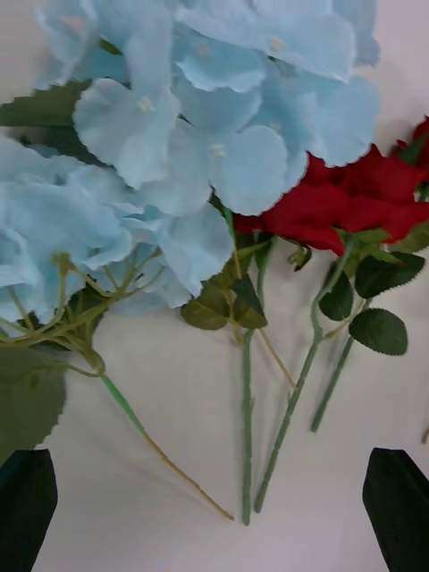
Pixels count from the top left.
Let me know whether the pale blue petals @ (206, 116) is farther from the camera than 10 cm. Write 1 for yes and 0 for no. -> 1
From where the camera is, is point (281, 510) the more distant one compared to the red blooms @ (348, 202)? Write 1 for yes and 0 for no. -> 1
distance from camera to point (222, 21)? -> 12.4 cm
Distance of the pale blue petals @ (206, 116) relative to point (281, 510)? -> 34.0 cm
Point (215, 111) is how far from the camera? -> 13.2 cm
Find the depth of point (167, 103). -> 12.7 cm
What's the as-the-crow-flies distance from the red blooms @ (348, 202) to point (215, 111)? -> 11.4 cm
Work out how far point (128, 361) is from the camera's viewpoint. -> 23.3 cm
